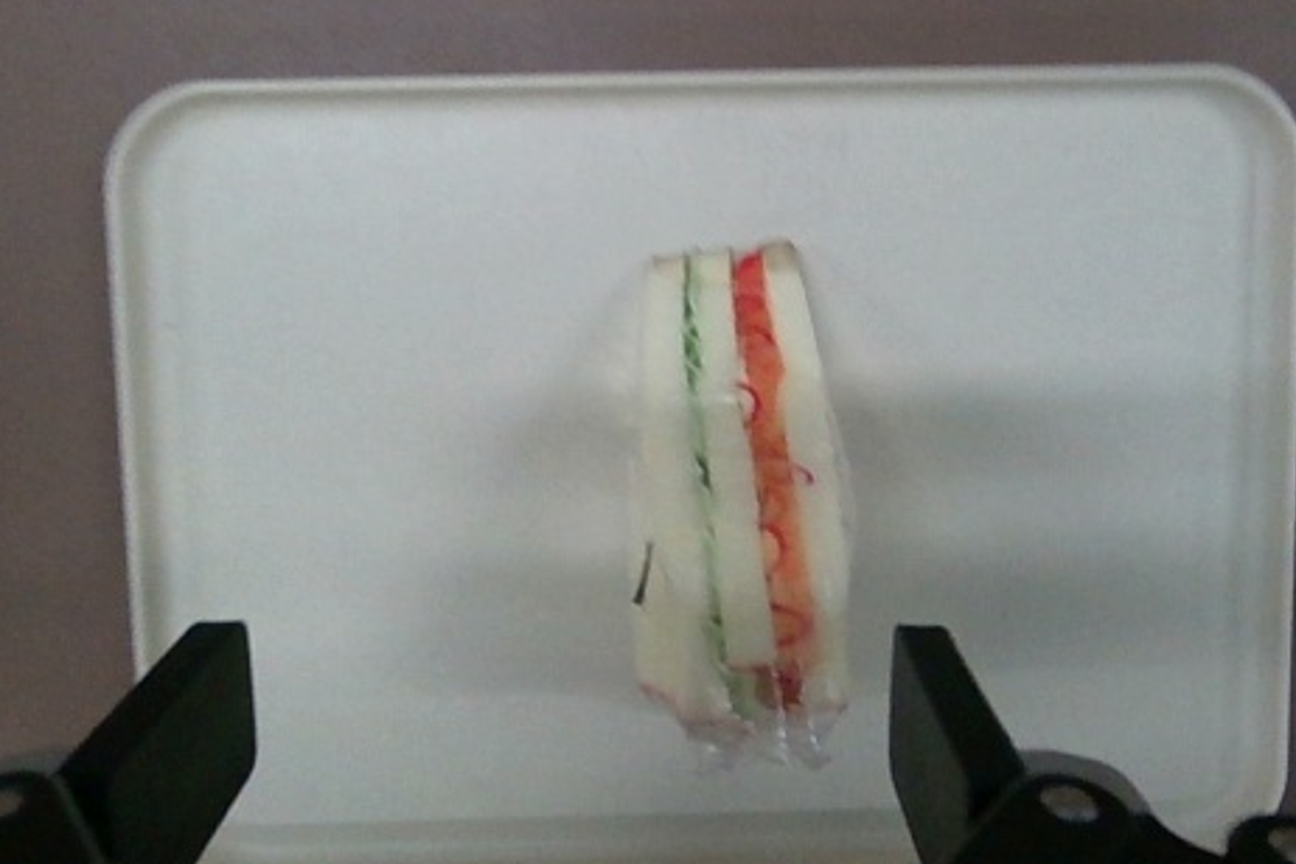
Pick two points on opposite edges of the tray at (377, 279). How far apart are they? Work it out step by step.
True size ≈ 38.1 cm
Edge pixels: (127, 490), (1294, 467)
Size in pixels = √((1294 - 127)² + (490 - 467)²) = 1167 px
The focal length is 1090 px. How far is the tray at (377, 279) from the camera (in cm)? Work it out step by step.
Depth = focal length · true size / size in pixels = 1090 · 38.1 / 1167 = 35.6 cm
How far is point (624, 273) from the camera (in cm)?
34.8
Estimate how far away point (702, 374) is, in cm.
30.5
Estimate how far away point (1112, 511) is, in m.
0.355
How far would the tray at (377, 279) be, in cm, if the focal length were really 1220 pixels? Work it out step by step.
Depth = focal length · true size / size in pixels = 1220 · 38.1 / 1167 = 39.8 cm
